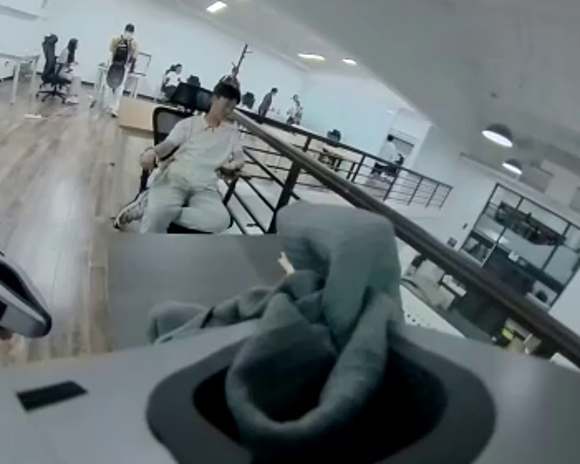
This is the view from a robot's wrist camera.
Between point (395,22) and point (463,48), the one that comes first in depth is point (395,22).
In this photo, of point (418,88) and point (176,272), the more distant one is point (418,88).
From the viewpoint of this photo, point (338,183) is 45 inches away.
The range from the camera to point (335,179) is 46 inches.
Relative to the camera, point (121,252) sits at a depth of 25 inches.
